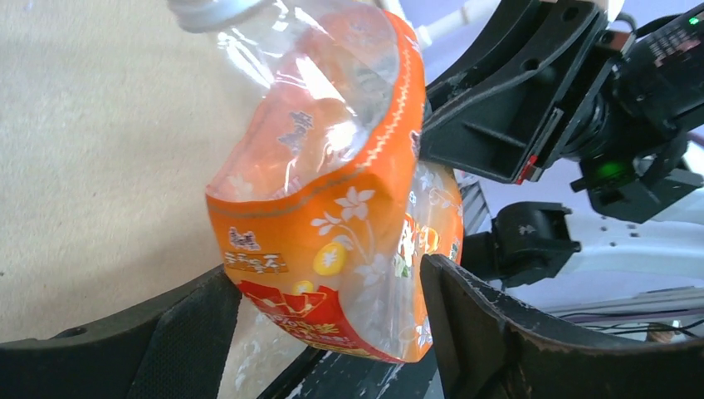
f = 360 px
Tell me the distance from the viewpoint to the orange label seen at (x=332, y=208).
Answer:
95 mm
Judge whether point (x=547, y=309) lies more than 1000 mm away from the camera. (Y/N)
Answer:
N
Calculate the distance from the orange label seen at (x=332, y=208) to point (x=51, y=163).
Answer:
151 mm
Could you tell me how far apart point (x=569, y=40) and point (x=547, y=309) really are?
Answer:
684 mm
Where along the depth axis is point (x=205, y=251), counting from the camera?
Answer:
212 mm
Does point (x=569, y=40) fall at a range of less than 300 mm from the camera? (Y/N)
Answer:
Y
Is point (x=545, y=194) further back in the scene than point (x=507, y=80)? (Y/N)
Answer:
Y
